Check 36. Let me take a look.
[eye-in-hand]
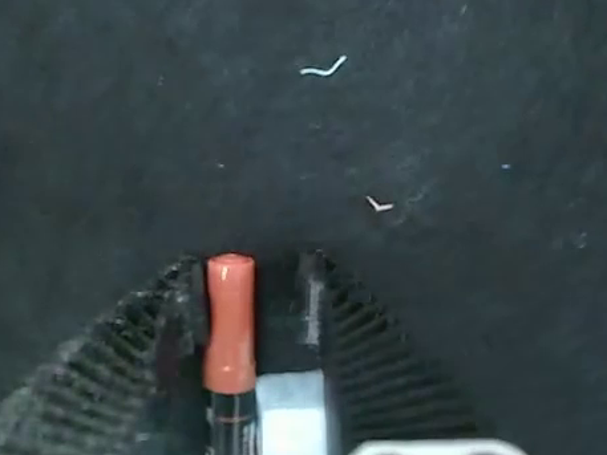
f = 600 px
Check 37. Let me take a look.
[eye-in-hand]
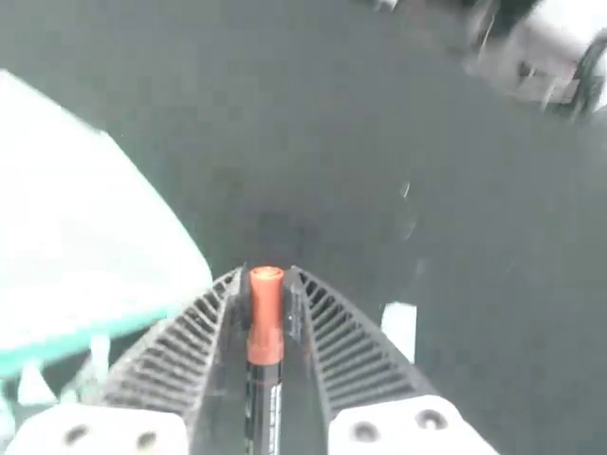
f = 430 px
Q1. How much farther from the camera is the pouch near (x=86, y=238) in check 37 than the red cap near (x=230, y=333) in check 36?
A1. 5.9 inches

